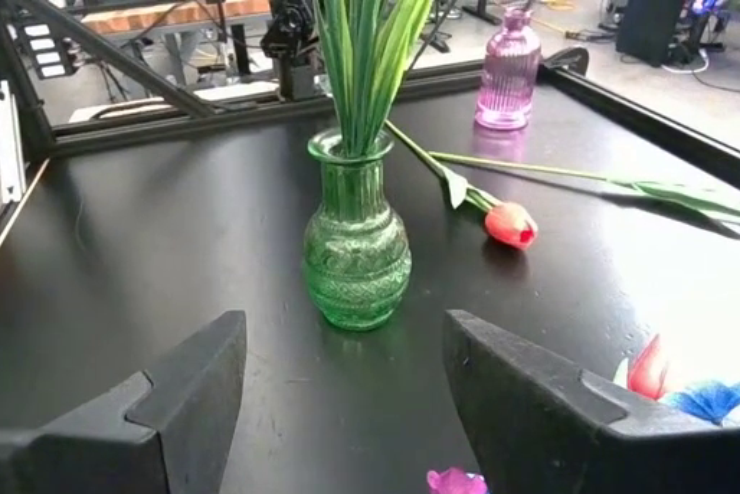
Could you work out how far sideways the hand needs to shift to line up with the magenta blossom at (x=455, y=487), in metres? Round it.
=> 0.05 m to the right
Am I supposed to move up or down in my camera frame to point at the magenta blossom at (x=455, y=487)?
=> down
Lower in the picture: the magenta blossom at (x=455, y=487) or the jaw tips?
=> the magenta blossom at (x=455, y=487)
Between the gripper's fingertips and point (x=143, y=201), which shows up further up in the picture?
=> point (x=143, y=201)
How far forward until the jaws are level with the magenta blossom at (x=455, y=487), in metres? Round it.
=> 0.06 m
